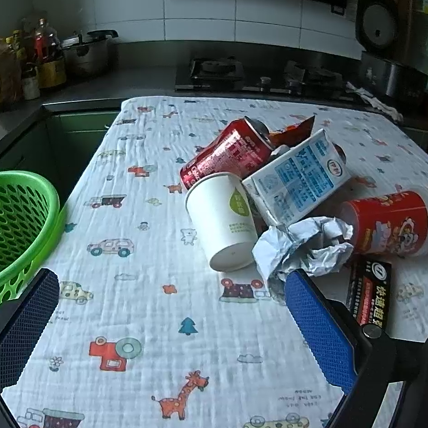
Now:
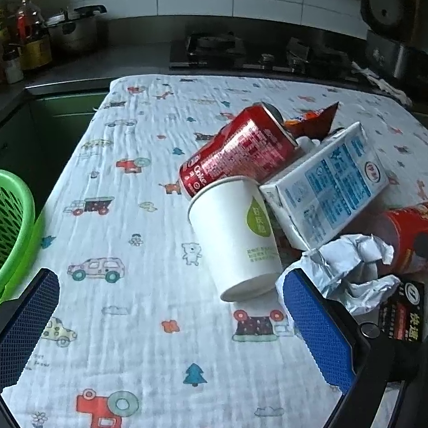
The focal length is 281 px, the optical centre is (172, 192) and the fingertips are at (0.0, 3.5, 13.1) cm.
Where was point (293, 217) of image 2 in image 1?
[266, 201]
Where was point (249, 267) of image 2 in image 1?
[230, 237]
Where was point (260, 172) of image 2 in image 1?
[243, 170]
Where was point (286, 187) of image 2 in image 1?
[259, 178]
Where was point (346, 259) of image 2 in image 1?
[308, 231]
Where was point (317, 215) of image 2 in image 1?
[286, 200]
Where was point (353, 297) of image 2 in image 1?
[314, 259]
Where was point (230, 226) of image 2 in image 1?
[216, 208]
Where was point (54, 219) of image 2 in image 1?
[75, 211]
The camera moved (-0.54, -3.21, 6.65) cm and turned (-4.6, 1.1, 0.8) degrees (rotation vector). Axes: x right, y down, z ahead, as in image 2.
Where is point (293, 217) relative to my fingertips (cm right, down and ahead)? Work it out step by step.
Same point in image 1: (266, 201)
Lens distortion: noticeable, but triangulation still works here
With the camera's turn undone = (266, 201) rotated by (4.6, -1.1, -0.8) degrees = (260, 177)
Parallax in y = 177 − 217 = -40 px
Pixels from centre = 177 − 192 = -15 px
Depth = (focal length × move down − pixels from centre × move ahead) / parallax = (281 × (-3.21) − (-15) × 6.65) / (-40) = (-902.01 − (-99.75)) / (-40) = -802.26 / (-40) = 20.1 cm
Right of the camera ≈ 9.3 cm
Down from the camera ≈ 1.9 cm
Offset = (right, down, depth) − fingertips = (9.3, 1.9, 20.1) − (0.0, 3.5, 13.1) = (9.3, -1.6, 7.0) cm
Between the fingers? no
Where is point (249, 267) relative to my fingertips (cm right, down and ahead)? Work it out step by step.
Same point in image 1: (230, 237)
Lens distortion: small
With the camera's turn undone = (230, 237) rotated by (4.6, -1.1, -0.8) degrees = (224, 213)
Parallax in y = 213 − 267 = -54 px
Pixels from centre = 213 − 192 = 21 px
Depth = (focal length × move down − pixels from centre × move ahead) / parallax = (281 × (-3.21) − 21 × 6.65) / (-54) = (-902.01 − 139.65) / (-54) = -1041.66 / (-54) = 19.3 cm
Right of the camera ≈ 5.6 cm
Down from the camera ≈ 5.5 cm
Offset = (right, down, depth) − fingertips = (5.6, 5.5, 19.3) − (0.0, 3.5, 13.1) = (5.6, 2.0, 6.2) cm
Between the fingers? no
